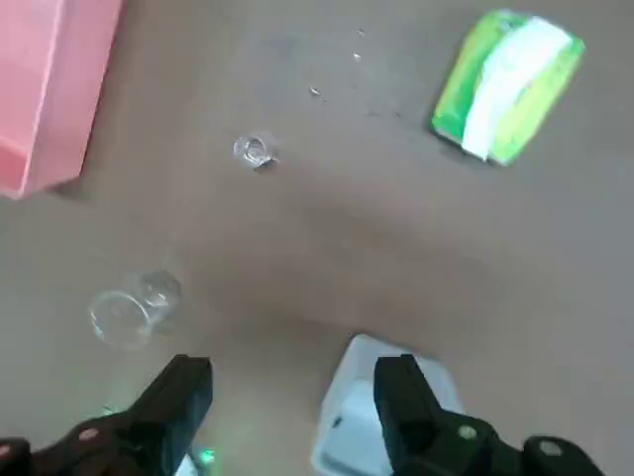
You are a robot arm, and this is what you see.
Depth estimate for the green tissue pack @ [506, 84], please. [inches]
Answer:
Estimated at 14.2 inches.
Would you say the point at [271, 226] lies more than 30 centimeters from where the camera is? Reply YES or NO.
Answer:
YES
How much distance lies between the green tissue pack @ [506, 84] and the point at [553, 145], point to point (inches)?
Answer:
Best guess: 5.5 inches.
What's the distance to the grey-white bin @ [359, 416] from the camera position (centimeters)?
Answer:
57.2 centimeters or so.
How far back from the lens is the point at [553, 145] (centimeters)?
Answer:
That's 45.2 centimeters.
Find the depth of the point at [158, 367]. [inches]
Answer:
Roughly 23.8 inches.
